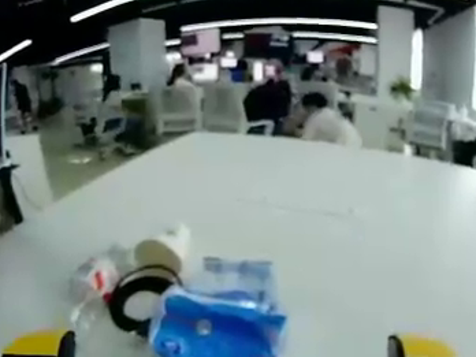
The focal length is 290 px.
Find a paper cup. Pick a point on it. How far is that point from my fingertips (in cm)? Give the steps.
Where the fingertips would meet: pixel (248, 328), depth: about 12.8 cm
Paper cup: pixel (164, 250), depth: about 39.7 cm
Ahead = object depth - fingertip depth = 39.7 - 12.8 = 26.9 cm
Right of the fingertips: about -9.5 cm
Down from the fingertips: about 0.2 cm
Distance = sqrt(ahead^2 + right^2 + down^2) = sqrt(26.9^2 + (-9.5)^2 + 0.2^2) = 28.5 cm
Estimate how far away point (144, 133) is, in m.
3.622
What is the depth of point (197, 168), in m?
0.844
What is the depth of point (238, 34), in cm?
514.1
